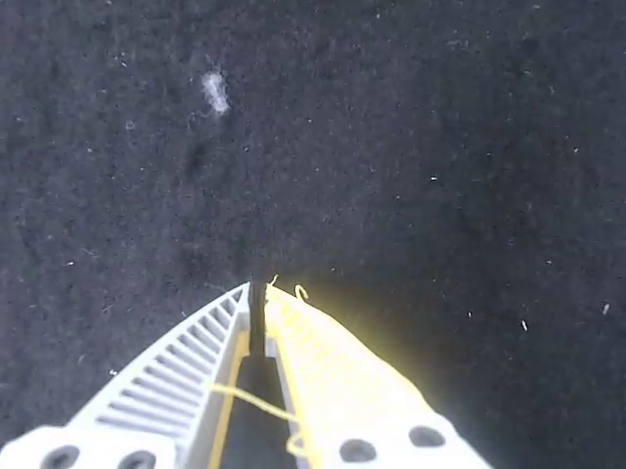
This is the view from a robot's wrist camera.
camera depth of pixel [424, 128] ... 14.9 cm.
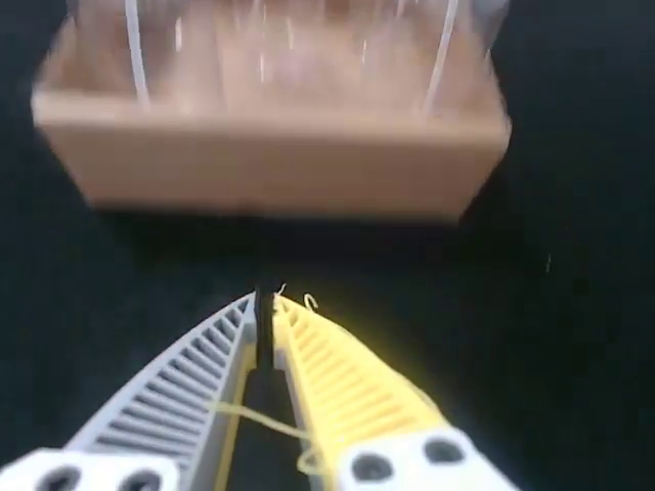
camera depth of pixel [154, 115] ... 16.3 cm.
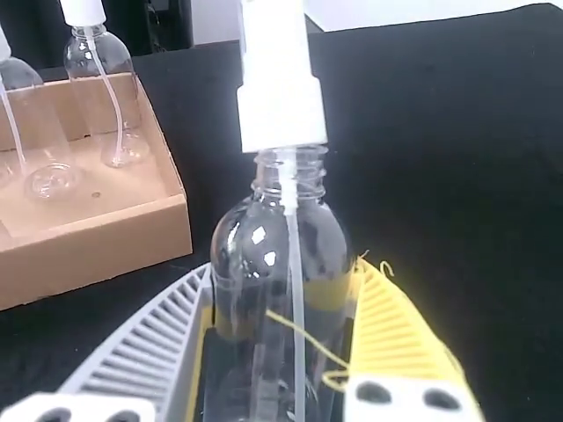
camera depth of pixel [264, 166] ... 10.9 cm.
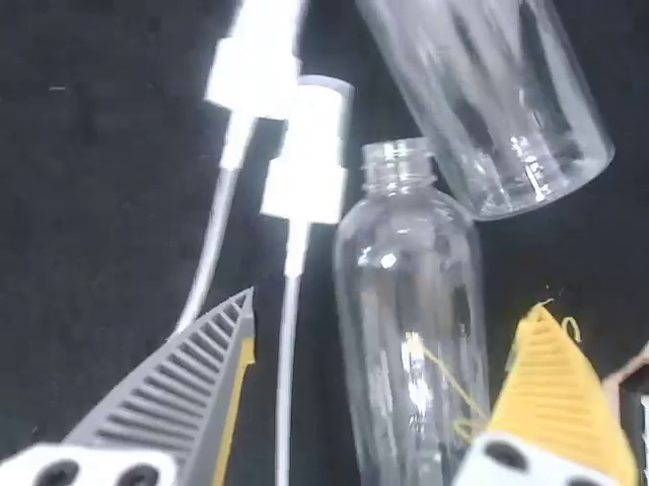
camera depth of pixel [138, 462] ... 7.2 cm.
